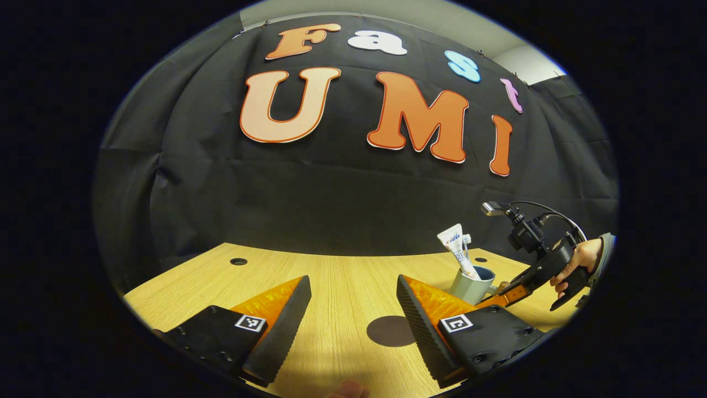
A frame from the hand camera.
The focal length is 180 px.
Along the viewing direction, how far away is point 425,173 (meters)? 0.538 m
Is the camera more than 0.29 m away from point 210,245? Yes
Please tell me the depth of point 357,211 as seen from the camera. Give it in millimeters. 539 mm
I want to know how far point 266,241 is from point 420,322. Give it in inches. 22.3 in
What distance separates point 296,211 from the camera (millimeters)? 510 mm
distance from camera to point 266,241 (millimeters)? 529 mm
